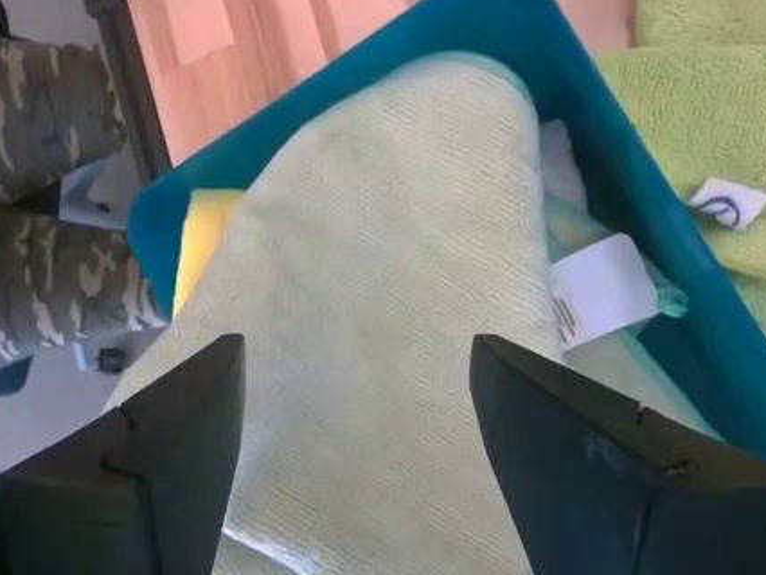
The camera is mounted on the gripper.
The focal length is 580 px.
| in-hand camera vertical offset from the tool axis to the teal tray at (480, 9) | up by 6.5cm |
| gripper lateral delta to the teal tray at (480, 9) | right by 5.6cm |
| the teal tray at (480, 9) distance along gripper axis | 14.1cm |
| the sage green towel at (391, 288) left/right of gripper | right |
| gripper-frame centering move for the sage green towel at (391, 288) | right by 2.0cm; down by 2.8cm |
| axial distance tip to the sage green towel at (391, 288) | 9.4cm |
